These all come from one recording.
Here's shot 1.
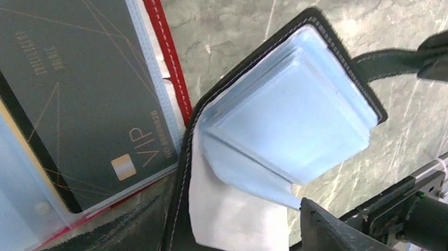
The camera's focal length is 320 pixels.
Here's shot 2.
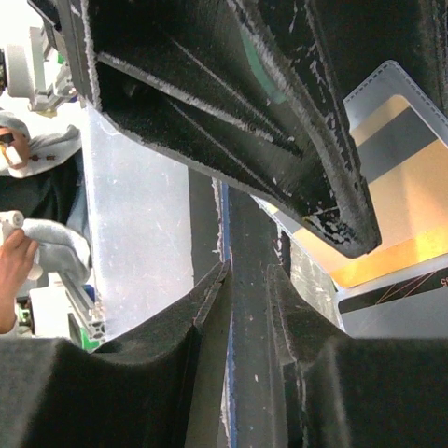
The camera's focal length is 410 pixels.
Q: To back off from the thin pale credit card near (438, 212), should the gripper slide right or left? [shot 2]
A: Left.
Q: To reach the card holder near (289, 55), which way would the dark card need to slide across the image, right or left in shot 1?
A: Right.
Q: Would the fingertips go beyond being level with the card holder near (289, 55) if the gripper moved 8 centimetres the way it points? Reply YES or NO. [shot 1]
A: YES.
